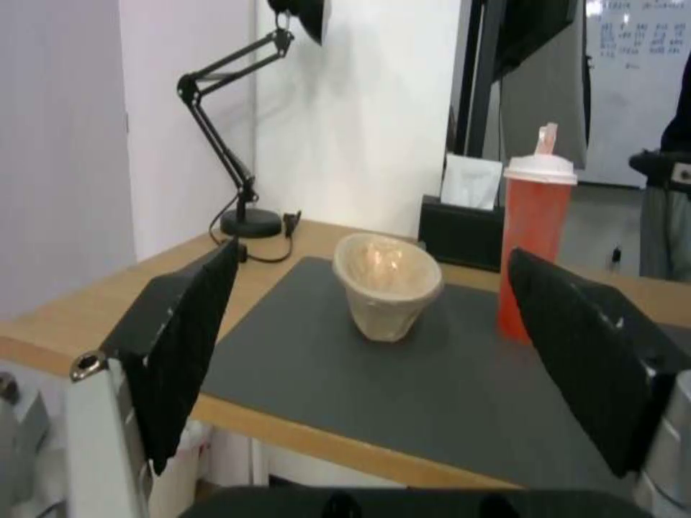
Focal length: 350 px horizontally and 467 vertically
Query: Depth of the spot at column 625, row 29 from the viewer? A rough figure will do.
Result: approx. 2.27 m
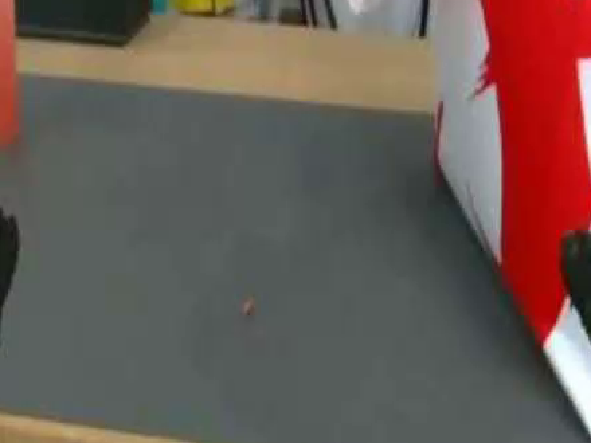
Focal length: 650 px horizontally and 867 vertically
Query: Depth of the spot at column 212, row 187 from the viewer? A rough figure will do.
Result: approx. 0.48 m
